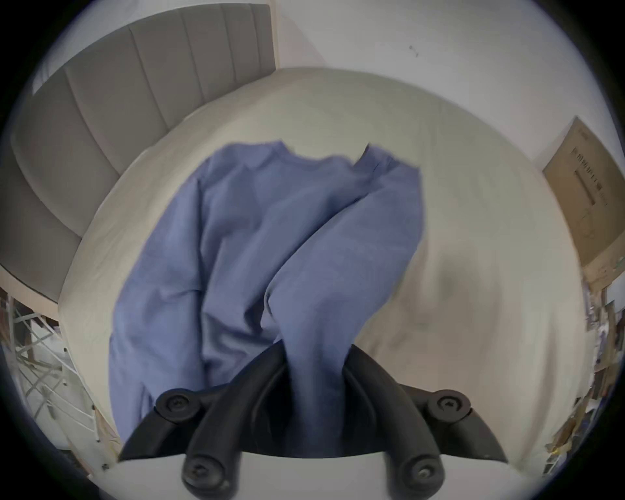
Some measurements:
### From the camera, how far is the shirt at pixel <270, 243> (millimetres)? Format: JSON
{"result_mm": 159}

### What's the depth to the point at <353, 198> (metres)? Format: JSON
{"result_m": 0.175}

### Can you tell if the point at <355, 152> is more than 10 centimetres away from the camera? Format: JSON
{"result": true}

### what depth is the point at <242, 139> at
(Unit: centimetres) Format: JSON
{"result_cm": 25.3}

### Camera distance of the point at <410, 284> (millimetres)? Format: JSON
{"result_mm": 150}

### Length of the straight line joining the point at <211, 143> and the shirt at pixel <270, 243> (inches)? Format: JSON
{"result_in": 10.0}

